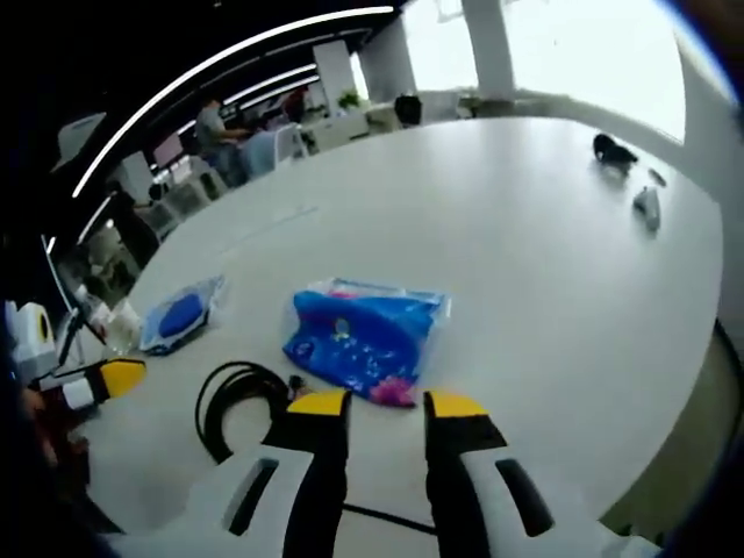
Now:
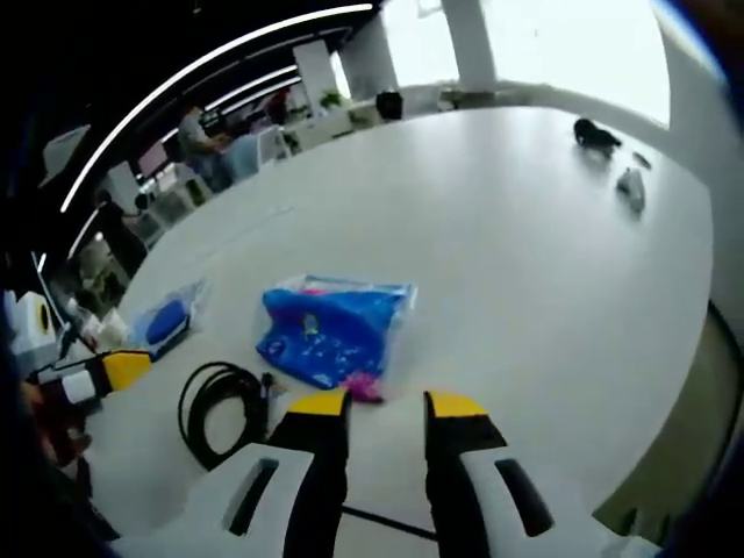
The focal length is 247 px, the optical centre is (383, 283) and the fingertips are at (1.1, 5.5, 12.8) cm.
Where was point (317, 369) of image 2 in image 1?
[349, 372]
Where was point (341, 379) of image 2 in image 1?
[373, 384]
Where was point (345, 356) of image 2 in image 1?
[378, 361]
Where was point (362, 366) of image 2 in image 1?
[395, 372]
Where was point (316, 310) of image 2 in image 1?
[349, 315]
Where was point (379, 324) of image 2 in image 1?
[416, 332]
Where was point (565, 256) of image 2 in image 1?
[583, 271]
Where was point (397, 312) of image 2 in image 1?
[435, 321]
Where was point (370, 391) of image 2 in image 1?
[404, 396]
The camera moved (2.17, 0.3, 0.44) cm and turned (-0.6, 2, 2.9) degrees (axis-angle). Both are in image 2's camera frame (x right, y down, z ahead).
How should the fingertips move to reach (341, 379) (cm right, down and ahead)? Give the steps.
Same point in image 1: (373, 384)
Lens distortion: too large to triangulate
Estimated depth ≈ 17.4 cm
Right of the camera ≈ -3.2 cm
Down from the camera ≈ 7.3 cm
From the fingertips = (right, down, depth) - fingertips = (-3.2, 7.3, 17.4) - (1.1, 5.5, 12.8) = (-4.3, 1.8, 4.6) cm
Between the fingers? no
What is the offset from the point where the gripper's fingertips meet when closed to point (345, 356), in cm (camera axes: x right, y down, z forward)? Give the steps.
Same point in image 1: (378, 361)
Lens distortion: small
Without the rotation = (378, 361) rotated by (0.6, -2, -2.9) degrees = (373, 359)
Shift in x = 373 - 345 = 28 px
Pixels from centre = 373 - 383 = -10 px
Depth = (focal length × move right - pixels from centre × move ahead) / shift = (247 × 2.17 - (-10) × 0.44) / 28 = (535.99 - (-4.4)) / 28 = 540.39 / 28 = 19.3 cm
Right of the camera ≈ -3.1 cm
Down from the camera ≈ 5.9 cm
From the fingertips = (right, down, depth) - fingertips = (-3.1, 5.9, 19.3) - (1.1, 5.5, 12.8) = (-4.2, 0.4, 6.5) cm
Between the fingers? no
